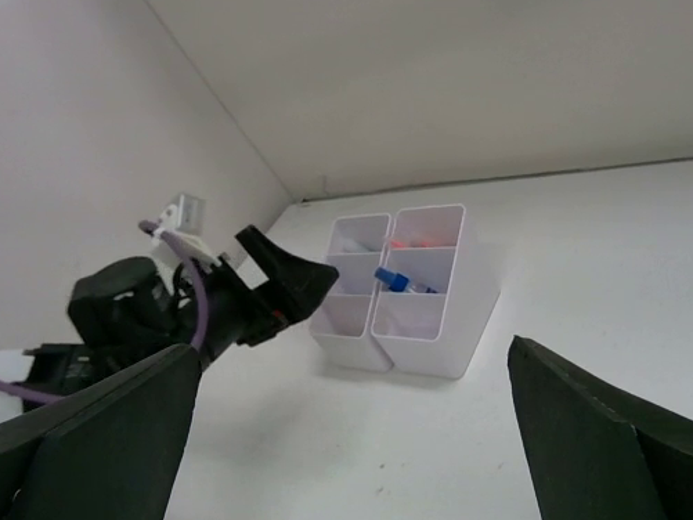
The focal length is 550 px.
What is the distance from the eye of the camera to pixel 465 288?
0.602 metres

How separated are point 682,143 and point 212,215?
2.624 ft

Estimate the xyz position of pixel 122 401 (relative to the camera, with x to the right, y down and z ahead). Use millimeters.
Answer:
(-43, 27, 105)

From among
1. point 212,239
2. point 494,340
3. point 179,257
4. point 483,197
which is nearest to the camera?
point 179,257

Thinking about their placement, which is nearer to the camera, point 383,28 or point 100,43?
point 383,28

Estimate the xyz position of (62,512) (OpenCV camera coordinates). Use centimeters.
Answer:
(-4.4, 4.0, 8.5)

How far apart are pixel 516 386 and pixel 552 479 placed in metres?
0.031

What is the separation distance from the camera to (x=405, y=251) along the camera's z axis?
638 millimetres

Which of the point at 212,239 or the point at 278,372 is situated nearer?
the point at 278,372

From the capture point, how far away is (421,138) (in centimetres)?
90.7

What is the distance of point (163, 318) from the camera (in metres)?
0.435

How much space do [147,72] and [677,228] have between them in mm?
879

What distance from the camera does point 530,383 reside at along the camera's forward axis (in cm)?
12.8

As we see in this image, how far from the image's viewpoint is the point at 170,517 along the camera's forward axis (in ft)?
2.195

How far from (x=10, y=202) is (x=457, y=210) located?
653 millimetres

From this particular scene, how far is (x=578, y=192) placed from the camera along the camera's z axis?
736 millimetres

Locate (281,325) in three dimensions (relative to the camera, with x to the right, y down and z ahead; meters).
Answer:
(-0.060, 0.062, 0.515)

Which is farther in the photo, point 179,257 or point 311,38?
point 311,38

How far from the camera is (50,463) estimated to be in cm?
8.3

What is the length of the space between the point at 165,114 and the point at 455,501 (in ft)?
2.734

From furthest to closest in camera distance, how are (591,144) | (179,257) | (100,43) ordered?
(100,43)
(591,144)
(179,257)

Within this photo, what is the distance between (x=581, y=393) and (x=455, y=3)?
716 mm

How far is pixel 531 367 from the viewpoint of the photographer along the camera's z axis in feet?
0.416
